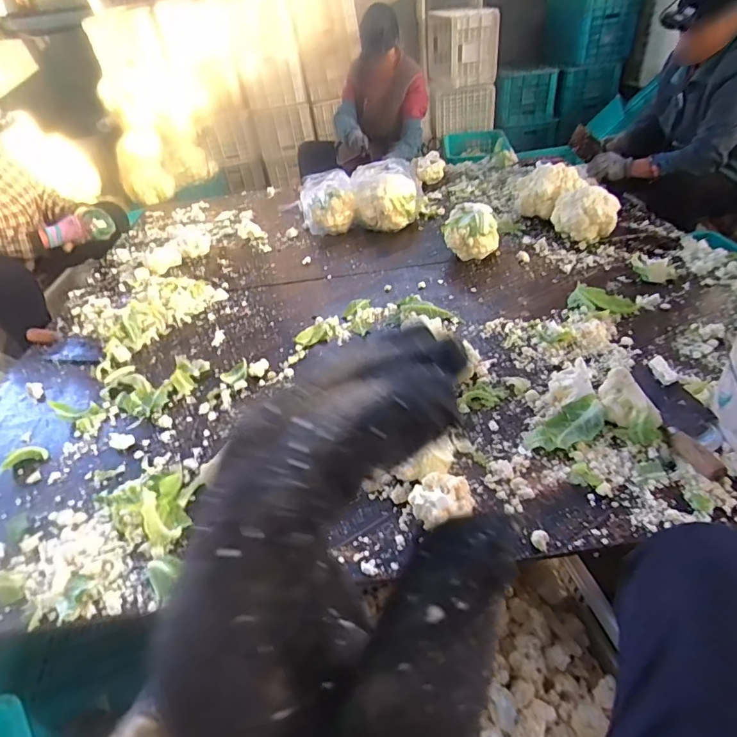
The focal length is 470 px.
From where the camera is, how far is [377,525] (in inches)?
28.05

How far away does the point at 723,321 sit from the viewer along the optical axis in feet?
3.397

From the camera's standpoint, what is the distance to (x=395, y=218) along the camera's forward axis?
1.513 m

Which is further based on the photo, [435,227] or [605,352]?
[435,227]

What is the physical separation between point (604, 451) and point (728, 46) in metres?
1.236

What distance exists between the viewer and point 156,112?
2.299m

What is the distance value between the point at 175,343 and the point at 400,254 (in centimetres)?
68.6

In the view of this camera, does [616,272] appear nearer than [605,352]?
No

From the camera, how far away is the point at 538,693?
2.133ft

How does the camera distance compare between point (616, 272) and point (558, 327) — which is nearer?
point (558, 327)

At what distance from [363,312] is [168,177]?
175.2 centimetres

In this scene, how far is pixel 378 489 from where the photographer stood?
29.93 inches

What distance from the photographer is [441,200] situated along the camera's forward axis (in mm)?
1723

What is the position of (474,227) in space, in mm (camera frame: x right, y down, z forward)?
(285, -378, 1268)

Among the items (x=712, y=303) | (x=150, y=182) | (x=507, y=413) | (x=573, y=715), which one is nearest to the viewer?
(x=573, y=715)

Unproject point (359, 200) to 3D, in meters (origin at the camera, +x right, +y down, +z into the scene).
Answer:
(-0.028, -0.542, 1.525)

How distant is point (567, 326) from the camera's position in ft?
3.408

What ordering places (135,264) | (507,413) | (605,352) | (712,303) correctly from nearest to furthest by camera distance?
(507,413) → (605,352) → (712,303) → (135,264)

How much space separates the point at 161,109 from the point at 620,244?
2.180 meters

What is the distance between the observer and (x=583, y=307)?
110.3cm

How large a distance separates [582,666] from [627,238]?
3.797 feet

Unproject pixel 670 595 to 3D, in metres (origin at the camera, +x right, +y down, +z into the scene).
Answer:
(0.332, 0.250, 0.519)

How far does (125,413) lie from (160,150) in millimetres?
1903
